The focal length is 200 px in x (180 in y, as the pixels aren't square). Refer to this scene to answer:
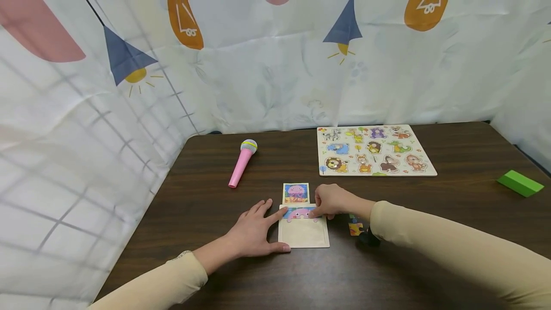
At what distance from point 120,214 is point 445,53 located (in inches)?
35.59

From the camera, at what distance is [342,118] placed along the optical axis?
0.675 meters

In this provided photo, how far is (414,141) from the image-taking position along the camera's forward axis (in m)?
0.607

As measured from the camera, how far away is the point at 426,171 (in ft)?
1.709

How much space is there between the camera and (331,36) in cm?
48.5

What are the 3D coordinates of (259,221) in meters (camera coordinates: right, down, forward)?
(-0.050, 0.152, 0.410)

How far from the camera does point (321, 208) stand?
42.8 cm

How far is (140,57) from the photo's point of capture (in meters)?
0.502

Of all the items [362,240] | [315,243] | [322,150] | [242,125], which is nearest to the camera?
[362,240]

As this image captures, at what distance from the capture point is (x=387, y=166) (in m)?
0.549

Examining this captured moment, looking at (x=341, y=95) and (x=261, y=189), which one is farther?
(x=341, y=95)

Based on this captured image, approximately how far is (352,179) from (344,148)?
0.409 ft

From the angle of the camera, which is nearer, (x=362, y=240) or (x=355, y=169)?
(x=362, y=240)

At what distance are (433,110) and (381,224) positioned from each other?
0.534m

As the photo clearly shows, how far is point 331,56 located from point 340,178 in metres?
0.360

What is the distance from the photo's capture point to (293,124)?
689 millimetres

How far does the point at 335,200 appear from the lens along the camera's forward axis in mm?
390

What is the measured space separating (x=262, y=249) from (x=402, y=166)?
43.2 centimetres

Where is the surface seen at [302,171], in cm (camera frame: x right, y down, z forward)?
(5.4, 5.2, 56.7)

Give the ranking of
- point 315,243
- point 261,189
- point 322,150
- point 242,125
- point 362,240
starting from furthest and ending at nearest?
point 242,125, point 322,150, point 261,189, point 315,243, point 362,240

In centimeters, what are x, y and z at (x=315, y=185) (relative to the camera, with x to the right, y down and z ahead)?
(8.4, 8.8, 53.2)

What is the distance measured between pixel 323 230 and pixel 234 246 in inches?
7.94

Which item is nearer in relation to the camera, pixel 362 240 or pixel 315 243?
pixel 362 240
